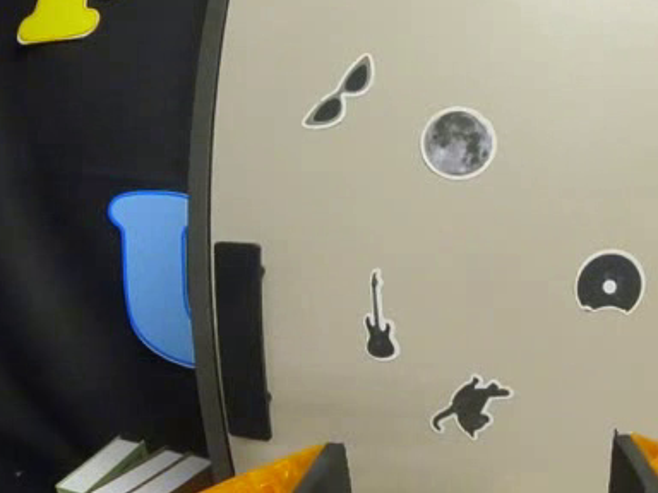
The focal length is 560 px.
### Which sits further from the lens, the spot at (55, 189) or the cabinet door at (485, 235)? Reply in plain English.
I think the spot at (55, 189).

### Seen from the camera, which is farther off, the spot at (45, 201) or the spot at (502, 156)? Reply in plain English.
That would be the spot at (45, 201).

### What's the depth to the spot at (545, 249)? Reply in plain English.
Roughly 275 mm.

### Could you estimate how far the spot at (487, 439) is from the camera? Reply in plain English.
Roughly 291 mm.

